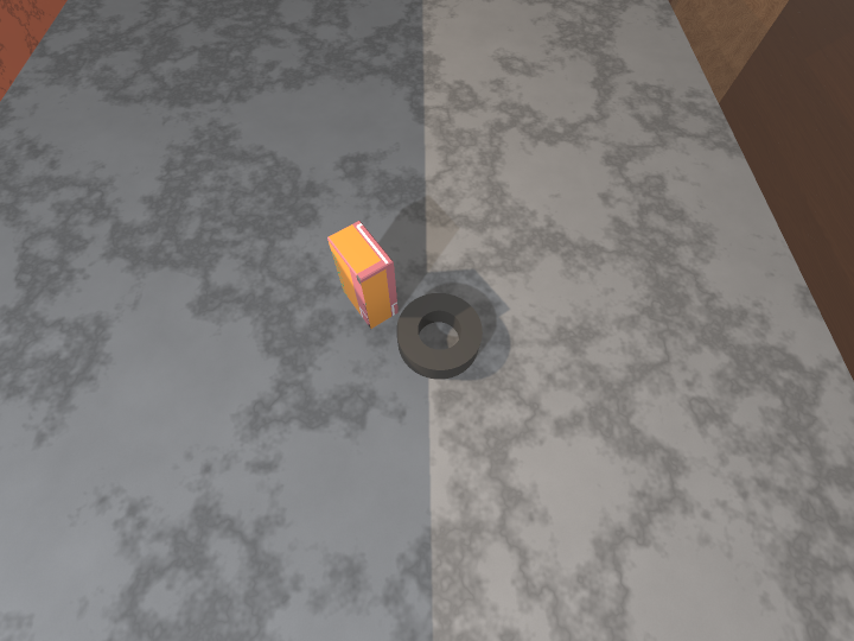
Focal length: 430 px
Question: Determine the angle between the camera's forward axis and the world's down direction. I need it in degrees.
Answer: 27

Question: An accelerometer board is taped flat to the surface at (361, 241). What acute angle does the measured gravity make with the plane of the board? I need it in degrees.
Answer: 90

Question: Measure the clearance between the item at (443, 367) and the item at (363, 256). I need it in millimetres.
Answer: 8

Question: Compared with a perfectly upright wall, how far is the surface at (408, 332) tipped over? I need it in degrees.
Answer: 90

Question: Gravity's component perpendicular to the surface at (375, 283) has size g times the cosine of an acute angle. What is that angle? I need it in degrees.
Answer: 90

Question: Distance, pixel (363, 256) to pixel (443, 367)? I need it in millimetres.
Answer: 93

